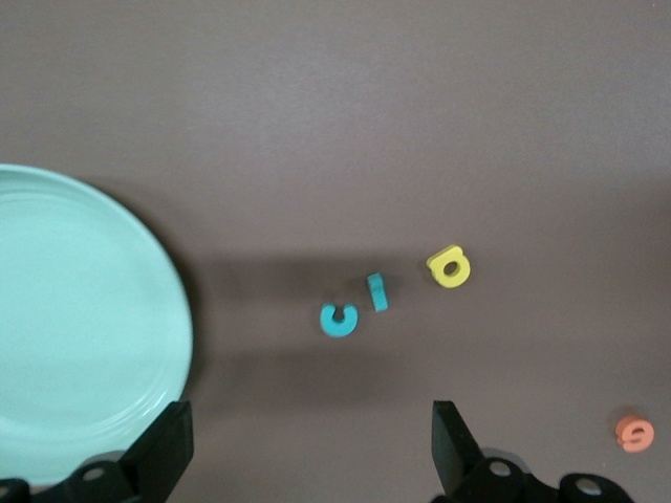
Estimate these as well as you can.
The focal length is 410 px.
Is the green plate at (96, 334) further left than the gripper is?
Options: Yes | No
Yes
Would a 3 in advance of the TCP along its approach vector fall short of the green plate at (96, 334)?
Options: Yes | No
Yes
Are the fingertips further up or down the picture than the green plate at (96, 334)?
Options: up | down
down
